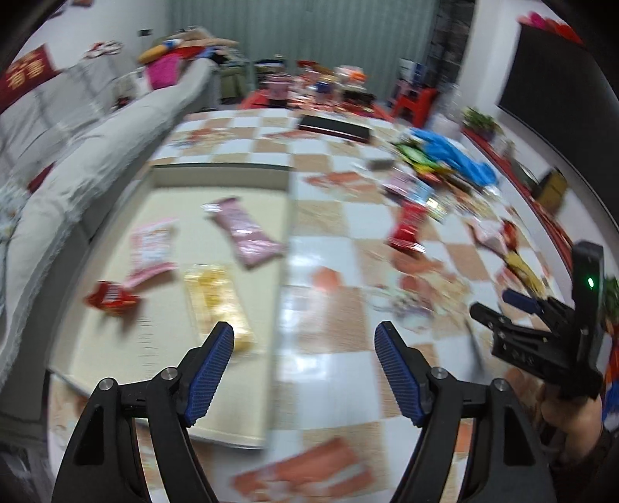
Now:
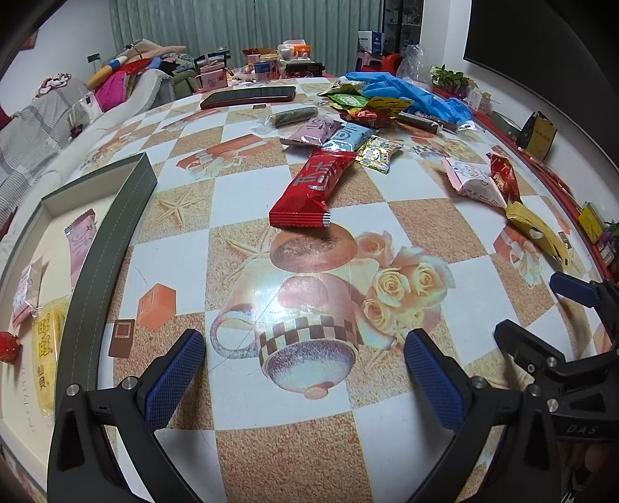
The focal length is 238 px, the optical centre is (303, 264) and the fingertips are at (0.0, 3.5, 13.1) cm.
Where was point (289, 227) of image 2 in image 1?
[398, 247]
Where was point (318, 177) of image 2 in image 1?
[411, 221]
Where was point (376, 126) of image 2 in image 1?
[434, 185]
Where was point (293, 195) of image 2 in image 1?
[402, 230]
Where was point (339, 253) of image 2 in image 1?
[422, 266]
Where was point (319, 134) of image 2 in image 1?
[404, 187]
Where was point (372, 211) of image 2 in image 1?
[436, 246]
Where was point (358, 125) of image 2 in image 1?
[423, 183]
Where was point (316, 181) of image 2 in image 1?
[410, 223]
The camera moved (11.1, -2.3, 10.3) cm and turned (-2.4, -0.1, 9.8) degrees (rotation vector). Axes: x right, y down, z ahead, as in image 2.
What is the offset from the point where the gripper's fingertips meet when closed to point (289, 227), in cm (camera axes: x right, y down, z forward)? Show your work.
In image 1: (398, 247)
Lens distortion: small
Corrected for the turn = (398, 247) rotated by (2.4, 0.1, -9.8) degrees = (394, 221)
Shift in x = 394 - 289 = 105 px
Pixels from centre = 394 - 303 = 91 px
Depth = (focal length × move right - pixels from centre × move ahead) / shift = (238 × 11.1 - 91 × 10.3) / 105 = (2641.8 - 937.3) / 105 = 1704.5 / 105 = 16.2 cm
Right of the camera = (x - centre x) × depth / focal length = (289 - 303) × 16.2 / 238 = -1.0 cm
Down from the camera = (y - centre y) × depth / focal length = (227 - 264) × 16.2 / 238 = -2.5 cm
From the fingertips = (right, down, depth) - fingertips = (-1.0, -2.5, 16.2) - (0.0, 3.5, 13.1) = (-1.0, -6.0, 3.1) cm
Between the fingers? no
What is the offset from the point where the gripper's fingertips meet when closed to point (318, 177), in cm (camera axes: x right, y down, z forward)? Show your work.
In image 1: (411, 221)
Lens distortion: too large to triangulate
Depth ≈ 15.2 cm
Right of the camera ≈ 1.0 cm
Down from the camera ≈ -5.8 cm
From the fingertips = (right, down, depth) - fingertips = (1.0, -5.8, 15.2) - (0.0, 3.5, 13.1) = (1.0, -9.3, 2.1) cm
Between the fingers? no
